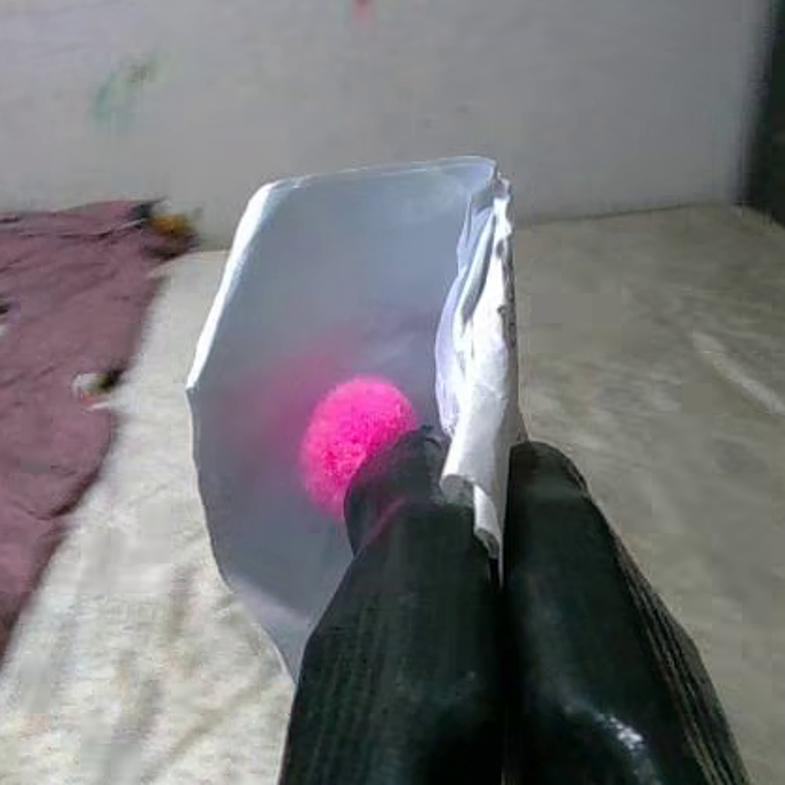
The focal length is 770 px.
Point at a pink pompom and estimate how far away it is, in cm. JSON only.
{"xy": [363, 414], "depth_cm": 11.9}
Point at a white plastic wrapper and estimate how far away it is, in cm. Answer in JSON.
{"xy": [370, 273], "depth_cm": 12.2}
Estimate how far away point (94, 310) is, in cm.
113.2
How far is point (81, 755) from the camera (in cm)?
54.6
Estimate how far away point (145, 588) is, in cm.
68.1
